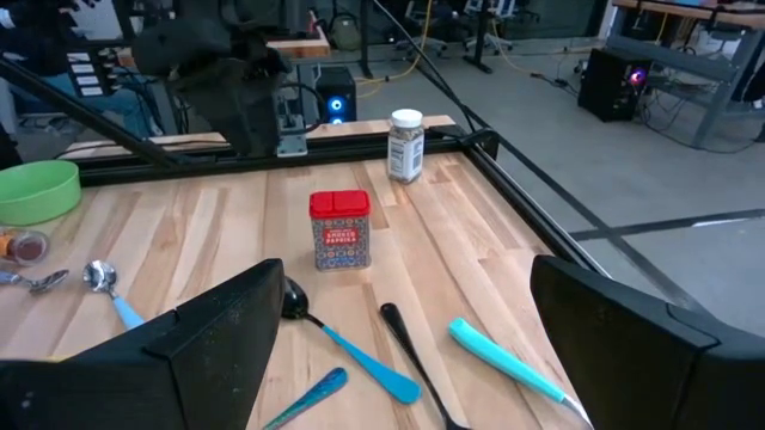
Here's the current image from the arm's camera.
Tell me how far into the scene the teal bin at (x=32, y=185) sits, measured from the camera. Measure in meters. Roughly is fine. 0.57 m
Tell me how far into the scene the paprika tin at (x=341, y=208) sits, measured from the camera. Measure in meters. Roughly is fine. 0.41 m
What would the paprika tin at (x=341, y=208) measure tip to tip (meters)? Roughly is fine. 0.09 m
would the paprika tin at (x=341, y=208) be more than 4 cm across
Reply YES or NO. YES
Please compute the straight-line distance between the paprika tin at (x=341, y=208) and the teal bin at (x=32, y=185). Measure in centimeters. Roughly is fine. 49 cm
